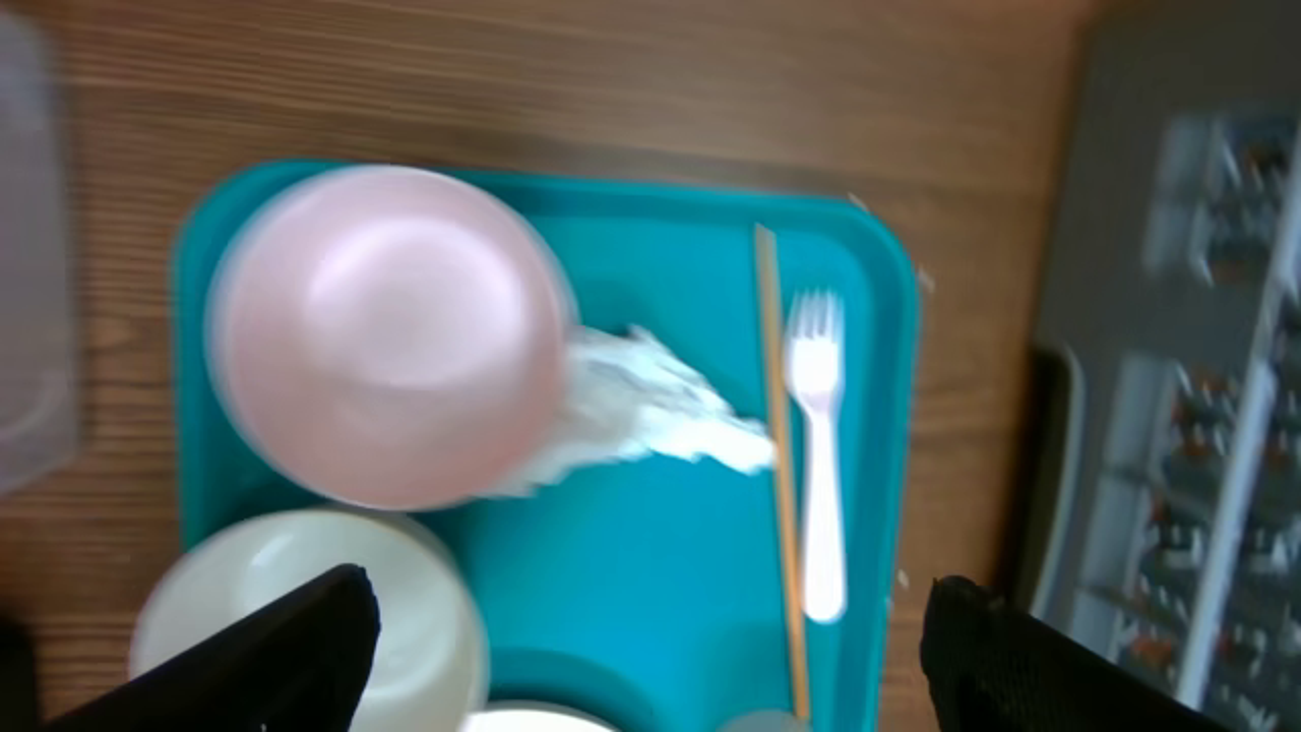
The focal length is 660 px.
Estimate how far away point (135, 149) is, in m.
0.250
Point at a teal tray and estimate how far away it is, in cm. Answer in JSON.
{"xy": [621, 566], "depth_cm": 30.5}
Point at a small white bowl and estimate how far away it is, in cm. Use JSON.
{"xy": [427, 688], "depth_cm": 28.3}
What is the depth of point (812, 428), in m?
0.302
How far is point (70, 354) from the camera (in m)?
0.254
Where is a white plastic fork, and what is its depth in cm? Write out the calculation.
Pixel: (816, 326)
Opposite edges: (813, 293), (816, 621)
Size in pixels = √((816 - 813)² + (621 - 293)²) = 328 px
Real size ≈ 15.7 cm
Distance from the camera = focal length × real size / size in pixels = 660 × 15.7 / 328 = 31.6 cm
